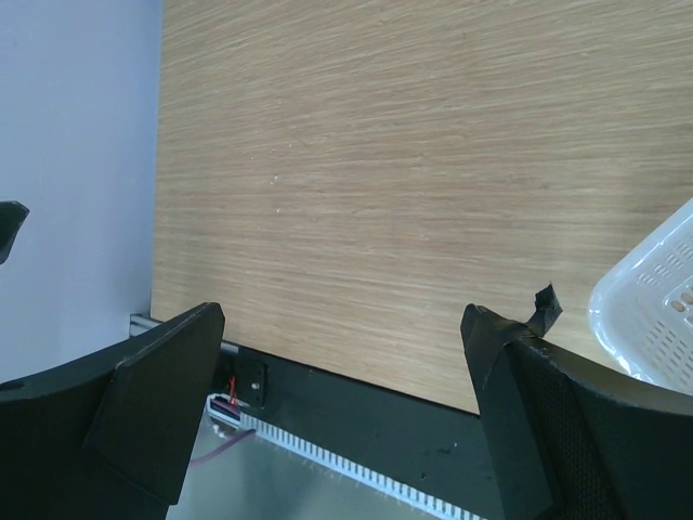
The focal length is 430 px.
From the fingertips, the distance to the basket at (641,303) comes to 11.4 inches.
